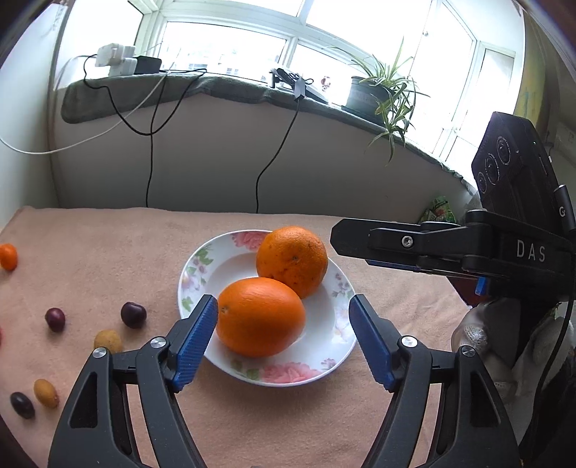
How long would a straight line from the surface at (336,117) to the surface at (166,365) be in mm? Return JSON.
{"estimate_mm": 496}

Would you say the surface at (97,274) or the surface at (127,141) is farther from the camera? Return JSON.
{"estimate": "surface at (127,141)"}

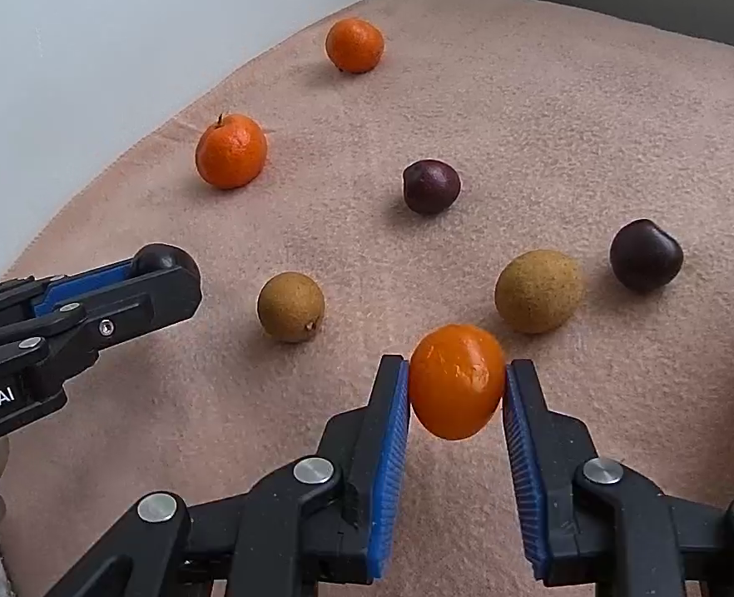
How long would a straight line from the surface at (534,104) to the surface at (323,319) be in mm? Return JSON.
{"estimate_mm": 149}

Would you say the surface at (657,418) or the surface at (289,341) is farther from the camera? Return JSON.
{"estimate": "surface at (289,341)"}

